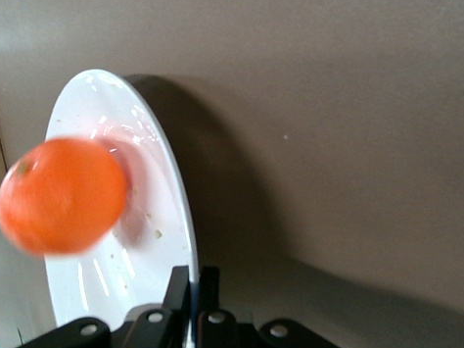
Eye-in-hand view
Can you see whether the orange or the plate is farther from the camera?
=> The orange
